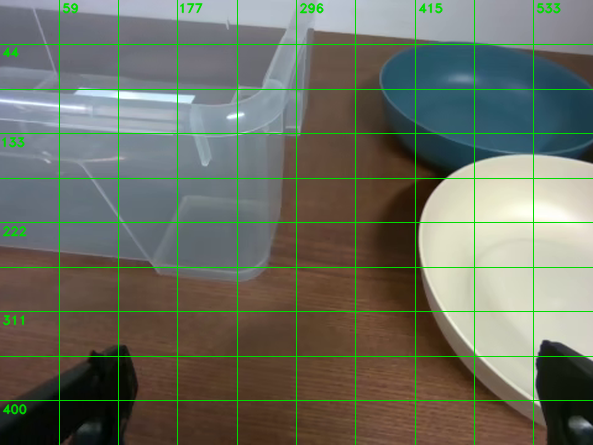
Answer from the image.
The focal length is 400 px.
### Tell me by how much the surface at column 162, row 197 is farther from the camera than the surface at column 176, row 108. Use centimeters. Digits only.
5.1

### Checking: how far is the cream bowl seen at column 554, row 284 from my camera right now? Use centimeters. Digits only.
26.3

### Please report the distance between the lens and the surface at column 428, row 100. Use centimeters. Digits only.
41.3

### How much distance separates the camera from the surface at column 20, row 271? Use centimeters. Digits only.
28.3

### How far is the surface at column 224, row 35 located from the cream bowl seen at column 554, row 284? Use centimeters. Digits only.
36.3

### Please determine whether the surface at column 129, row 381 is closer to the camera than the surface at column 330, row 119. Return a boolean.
True

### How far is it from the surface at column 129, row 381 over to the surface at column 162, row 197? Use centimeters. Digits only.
13.1

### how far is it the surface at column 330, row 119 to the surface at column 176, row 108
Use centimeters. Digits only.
26.3

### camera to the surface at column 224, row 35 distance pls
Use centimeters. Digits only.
39.8

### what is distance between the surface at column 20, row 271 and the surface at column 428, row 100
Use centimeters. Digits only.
38.6

